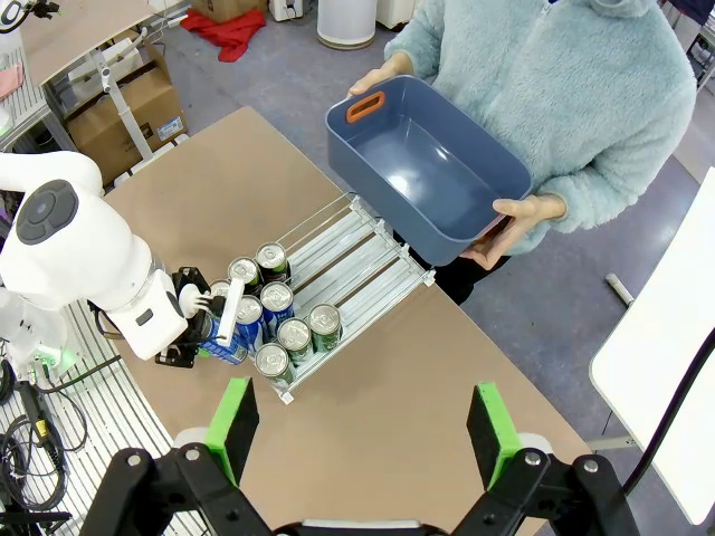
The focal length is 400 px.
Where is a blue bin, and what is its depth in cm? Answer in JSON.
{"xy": [428, 168], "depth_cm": 67.6}
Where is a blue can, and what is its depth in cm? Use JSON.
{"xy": [276, 296], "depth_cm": 63.1}
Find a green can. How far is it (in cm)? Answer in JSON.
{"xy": [324, 318], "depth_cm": 62.1}
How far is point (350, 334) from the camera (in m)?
0.752
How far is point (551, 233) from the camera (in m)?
1.951
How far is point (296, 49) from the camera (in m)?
2.371
